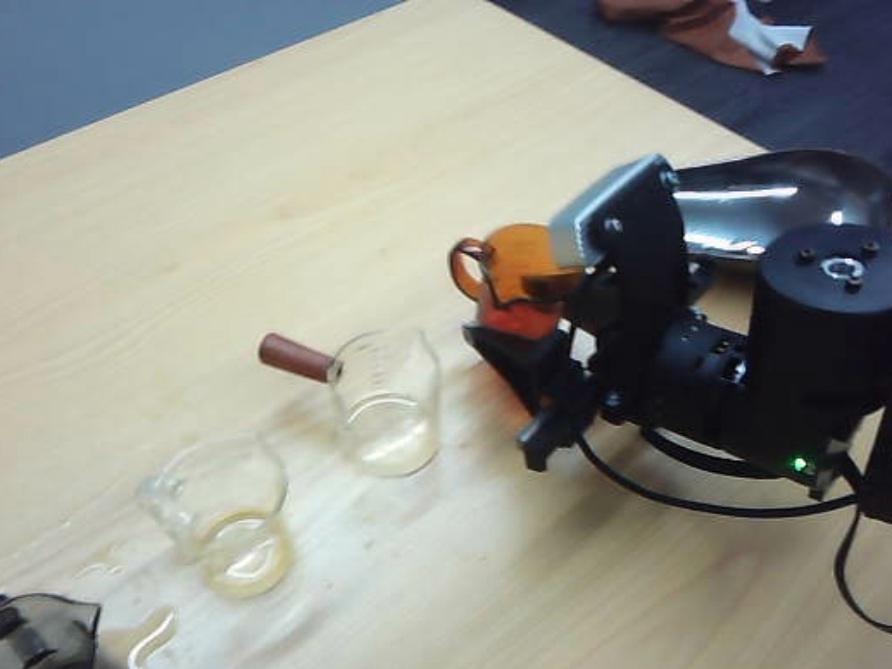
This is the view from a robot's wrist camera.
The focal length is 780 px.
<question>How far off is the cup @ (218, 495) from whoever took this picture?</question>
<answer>approximately 16.9 in</answer>
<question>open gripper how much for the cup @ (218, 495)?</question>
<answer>approximately 2.7 in</answer>
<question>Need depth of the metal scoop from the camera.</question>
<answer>approximately 21.8 in</answer>
